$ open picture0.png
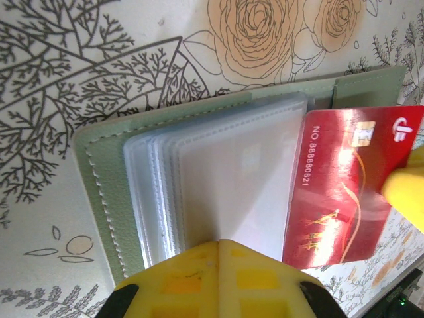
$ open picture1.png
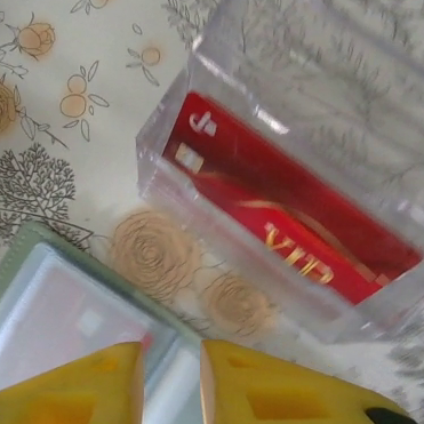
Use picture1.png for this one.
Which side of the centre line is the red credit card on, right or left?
right
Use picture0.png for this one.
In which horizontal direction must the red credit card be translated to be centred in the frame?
left
